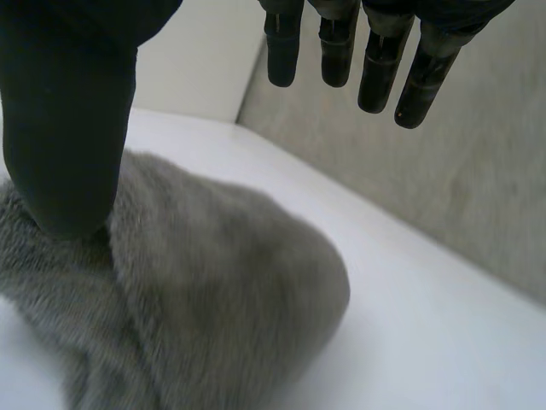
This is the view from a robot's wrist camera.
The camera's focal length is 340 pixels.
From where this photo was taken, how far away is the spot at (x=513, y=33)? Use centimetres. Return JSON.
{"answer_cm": 55.0}
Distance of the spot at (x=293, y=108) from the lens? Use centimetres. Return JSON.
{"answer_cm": 84.5}
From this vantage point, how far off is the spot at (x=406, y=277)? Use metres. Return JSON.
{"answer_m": 0.523}
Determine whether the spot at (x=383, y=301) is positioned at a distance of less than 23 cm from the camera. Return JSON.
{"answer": false}
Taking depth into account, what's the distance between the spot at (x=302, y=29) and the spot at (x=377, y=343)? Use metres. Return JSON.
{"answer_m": 0.726}
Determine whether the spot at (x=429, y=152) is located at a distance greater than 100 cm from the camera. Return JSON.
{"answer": false}
